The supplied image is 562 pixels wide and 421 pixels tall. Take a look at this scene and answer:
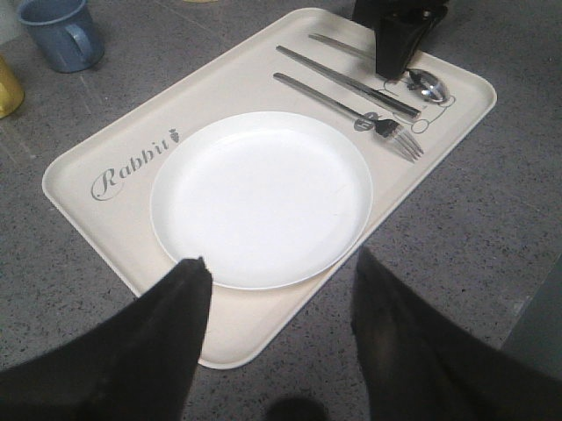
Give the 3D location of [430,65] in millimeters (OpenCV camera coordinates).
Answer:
(160, -135, 466)

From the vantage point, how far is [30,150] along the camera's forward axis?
429 mm

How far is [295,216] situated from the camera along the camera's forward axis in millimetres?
358

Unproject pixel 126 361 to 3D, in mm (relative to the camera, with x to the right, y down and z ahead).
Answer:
(-25, 28, 71)

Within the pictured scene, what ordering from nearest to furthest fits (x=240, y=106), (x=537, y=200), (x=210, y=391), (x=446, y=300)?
(x=210, y=391) → (x=446, y=300) → (x=537, y=200) → (x=240, y=106)

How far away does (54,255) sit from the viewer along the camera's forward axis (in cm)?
35.3

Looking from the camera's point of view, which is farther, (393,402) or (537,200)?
(537,200)

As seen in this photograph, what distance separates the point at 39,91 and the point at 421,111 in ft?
1.359

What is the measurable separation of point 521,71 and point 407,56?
13.2 cm

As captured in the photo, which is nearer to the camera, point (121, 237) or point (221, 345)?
point (221, 345)

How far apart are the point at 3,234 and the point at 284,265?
0.243 metres

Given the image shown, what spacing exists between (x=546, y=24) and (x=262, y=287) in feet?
1.513

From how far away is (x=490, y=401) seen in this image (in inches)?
2.39

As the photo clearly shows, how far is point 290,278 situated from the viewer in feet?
1.054

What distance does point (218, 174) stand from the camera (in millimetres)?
390

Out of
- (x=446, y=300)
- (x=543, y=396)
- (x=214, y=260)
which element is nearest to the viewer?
(x=543, y=396)

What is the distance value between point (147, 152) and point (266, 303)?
19.7 centimetres

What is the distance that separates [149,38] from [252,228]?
0.320 metres

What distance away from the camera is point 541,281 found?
318 mm

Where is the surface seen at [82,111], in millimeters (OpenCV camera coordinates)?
(-212, -84, 461)

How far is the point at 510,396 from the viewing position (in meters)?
0.062

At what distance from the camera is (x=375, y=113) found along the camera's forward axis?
43.3cm

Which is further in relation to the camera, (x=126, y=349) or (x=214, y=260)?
(x=214, y=260)
